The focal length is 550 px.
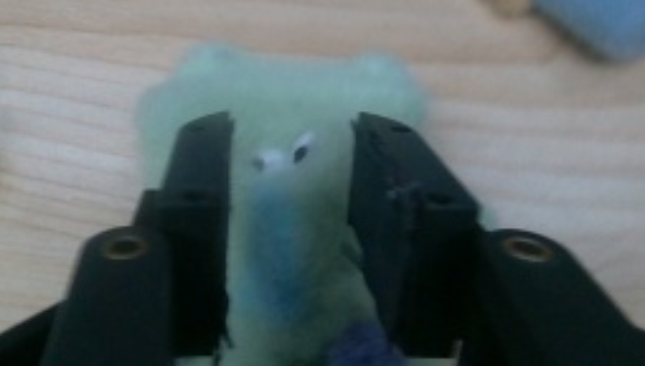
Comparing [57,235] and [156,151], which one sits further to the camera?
[57,235]

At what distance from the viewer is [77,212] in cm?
14.1

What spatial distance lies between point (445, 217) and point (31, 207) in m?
0.12

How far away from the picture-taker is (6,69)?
0.518 ft

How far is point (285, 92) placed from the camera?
111 mm

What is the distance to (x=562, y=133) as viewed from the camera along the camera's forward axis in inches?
6.20

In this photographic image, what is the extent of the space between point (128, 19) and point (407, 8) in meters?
0.09

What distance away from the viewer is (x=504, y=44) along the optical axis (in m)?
0.17

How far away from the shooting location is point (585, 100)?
162 millimetres

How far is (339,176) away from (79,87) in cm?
9.8

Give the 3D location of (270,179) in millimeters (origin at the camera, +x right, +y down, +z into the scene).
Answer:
(-10, -1, 104)

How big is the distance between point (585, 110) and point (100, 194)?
0.439ft

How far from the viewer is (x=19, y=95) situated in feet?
0.51

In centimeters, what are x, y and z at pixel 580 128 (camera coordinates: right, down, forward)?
(6.8, -1.5, 15.8)

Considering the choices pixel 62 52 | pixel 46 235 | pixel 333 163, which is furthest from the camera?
pixel 62 52

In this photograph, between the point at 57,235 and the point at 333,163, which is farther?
the point at 57,235

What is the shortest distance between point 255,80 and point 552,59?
9.6cm

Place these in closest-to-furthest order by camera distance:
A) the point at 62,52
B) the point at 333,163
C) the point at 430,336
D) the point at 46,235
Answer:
1. the point at 430,336
2. the point at 333,163
3. the point at 46,235
4. the point at 62,52

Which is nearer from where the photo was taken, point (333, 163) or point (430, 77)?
point (333, 163)

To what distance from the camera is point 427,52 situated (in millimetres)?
167

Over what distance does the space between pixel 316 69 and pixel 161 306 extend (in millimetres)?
70

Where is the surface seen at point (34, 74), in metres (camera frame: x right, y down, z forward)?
(-0.089, -0.033, 0.158)

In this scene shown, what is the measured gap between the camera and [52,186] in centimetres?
14.4
